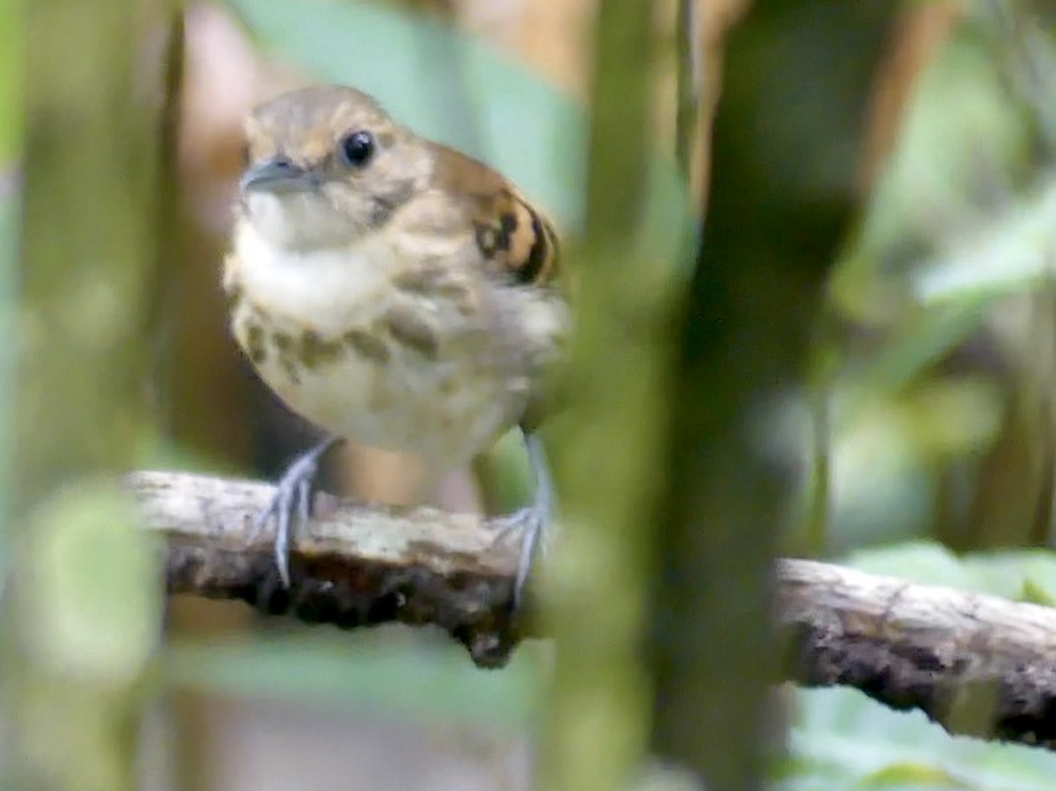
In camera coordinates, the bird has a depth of 44.3 centimetres.
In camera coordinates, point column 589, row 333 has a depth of 21.5 centimetres.
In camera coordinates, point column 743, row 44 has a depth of 21.1 centimetres.
